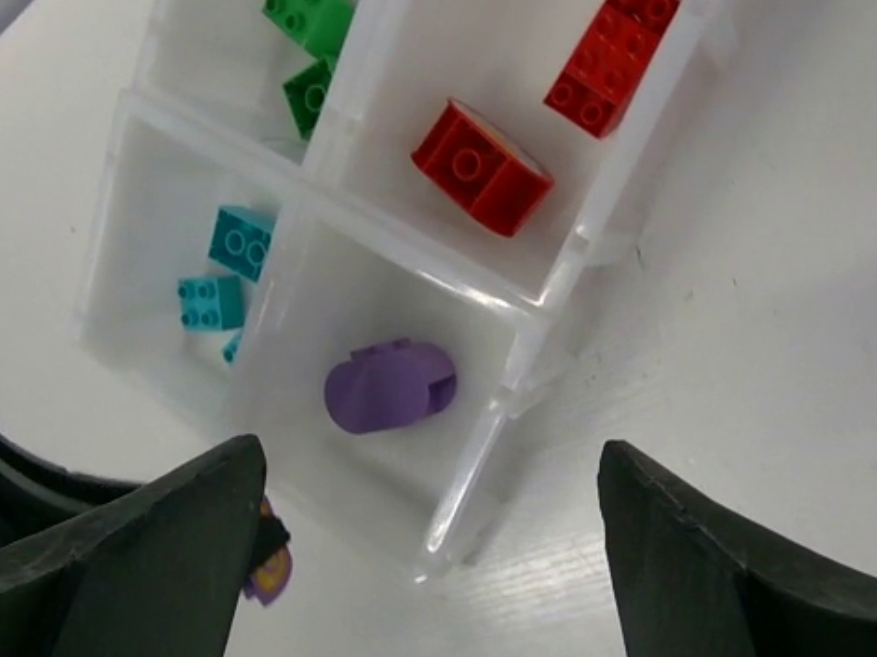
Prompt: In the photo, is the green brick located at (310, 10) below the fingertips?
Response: No

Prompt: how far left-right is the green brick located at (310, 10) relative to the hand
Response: Left by 7.0 cm

